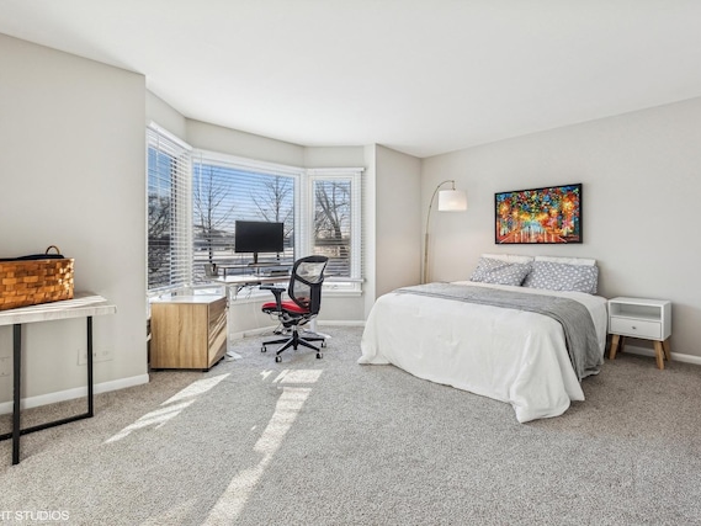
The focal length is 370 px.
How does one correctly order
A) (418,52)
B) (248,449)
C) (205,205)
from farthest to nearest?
(205,205), (418,52), (248,449)

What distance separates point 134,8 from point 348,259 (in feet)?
12.0

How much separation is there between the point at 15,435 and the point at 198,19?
2.62 m

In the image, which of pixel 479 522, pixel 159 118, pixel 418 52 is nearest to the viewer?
pixel 479 522

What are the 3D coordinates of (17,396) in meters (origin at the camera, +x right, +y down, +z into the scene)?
(-1.81, 0.73, 2.06)

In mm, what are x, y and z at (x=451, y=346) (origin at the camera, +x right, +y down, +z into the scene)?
(833, 687, 2974)

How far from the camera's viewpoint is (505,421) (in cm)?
239

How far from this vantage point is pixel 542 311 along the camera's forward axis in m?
2.77

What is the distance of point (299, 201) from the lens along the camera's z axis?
5.25 metres

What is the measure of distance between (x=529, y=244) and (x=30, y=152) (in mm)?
4956

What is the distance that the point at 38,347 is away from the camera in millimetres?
2692

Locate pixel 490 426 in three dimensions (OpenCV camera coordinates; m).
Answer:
(0.91, 1.05, 2.32)

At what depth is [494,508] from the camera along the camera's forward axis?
1601 millimetres

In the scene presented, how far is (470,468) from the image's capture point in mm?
1889

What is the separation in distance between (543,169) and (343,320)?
10.8 feet

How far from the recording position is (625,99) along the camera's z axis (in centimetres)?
347

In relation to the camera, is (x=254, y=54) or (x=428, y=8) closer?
(x=428, y=8)

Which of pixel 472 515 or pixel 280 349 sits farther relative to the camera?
pixel 280 349

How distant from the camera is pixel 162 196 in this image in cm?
387

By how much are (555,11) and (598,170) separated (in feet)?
8.00

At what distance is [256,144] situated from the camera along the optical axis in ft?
15.9

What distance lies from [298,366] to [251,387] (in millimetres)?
596

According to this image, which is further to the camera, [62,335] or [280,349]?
[280,349]
